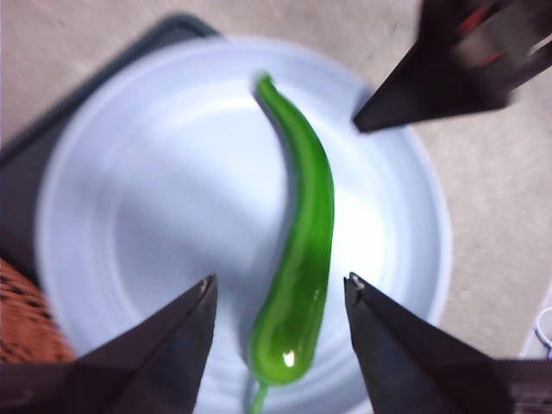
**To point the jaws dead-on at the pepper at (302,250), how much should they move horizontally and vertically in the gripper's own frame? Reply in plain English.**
It's 1.1 centimeters to the right and 2.8 centimeters down in the gripper's frame.

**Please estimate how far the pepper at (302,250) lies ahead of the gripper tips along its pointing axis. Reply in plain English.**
About 8.3 centimeters, forward only.

